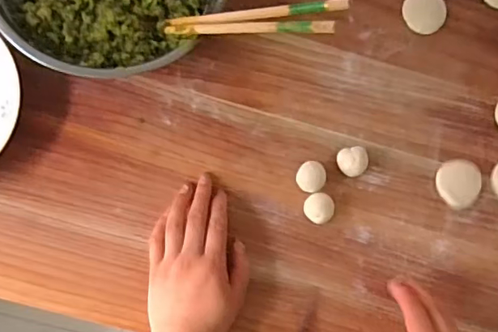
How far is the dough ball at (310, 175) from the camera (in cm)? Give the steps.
Endpoints: (310, 160), (310, 194)
True size ≈ 3.3 cm
Size in pixels = 194 - 160 = 34 px
Focal length ≈ 510 px
Distance = focal length · true size / size in pixels = 510 · 3.3 / 34 = 49.5 cm
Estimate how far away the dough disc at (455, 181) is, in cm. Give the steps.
Endpoints: (458, 159), (457, 210)
True size ≈ 5.1 cm
Size in pixels = √((458 - 457)² + (210 - 159)²) = 51 px
Distance = focal length · true size / size in pixels = 510 · 5.1 / 51 = 51.0 cm
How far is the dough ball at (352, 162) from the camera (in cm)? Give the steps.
Endpoints: (335, 161), (369, 161)
True size ≈ 3.2 cm
Size in pixels = 369 - 335 = 34 px
Distance = focal length · true size / size in pixels = 510 · 3.2 / 34 = 48.0 cm
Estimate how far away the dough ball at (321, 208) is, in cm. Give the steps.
Endpoints: (319, 192), (319, 225)
True size ≈ 3.2 cm
Size in pixels = 225 - 192 = 33 px
Distance = focal length · true size / size in pixels = 510 · 3.2 / 33 = 49.5 cm
